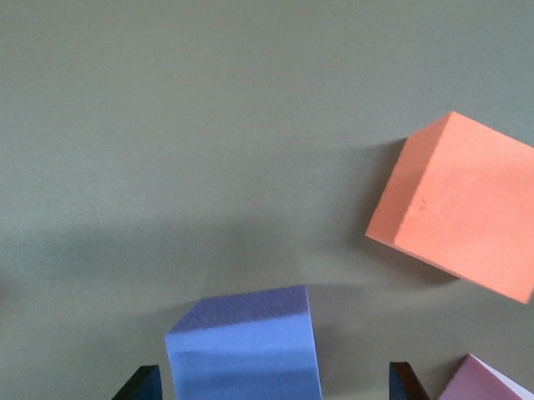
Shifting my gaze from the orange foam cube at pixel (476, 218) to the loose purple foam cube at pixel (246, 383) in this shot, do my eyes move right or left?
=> left
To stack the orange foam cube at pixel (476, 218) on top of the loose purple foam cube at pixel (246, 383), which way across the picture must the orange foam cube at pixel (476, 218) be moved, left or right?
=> left
